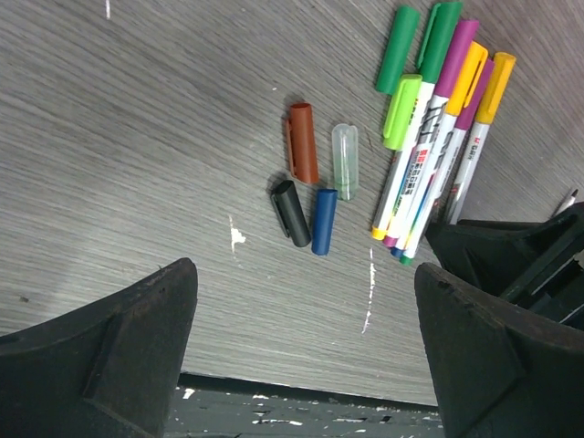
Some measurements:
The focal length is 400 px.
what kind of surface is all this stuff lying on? a grey wood-grain surface
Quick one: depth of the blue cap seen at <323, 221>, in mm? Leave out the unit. 226
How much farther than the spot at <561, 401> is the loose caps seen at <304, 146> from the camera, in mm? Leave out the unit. 142
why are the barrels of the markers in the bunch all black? they aren't black, the barrels are white.
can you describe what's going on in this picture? a bunch of markers with white barrels and colourful caps lies on a grey wood-grain surface, with several loose caps nearby. something black and crumpled-looking sits at the right, and two dark gripper fingers reach in from the bottom.
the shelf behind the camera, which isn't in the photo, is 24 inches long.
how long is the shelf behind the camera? the shelf is 24 inches long.
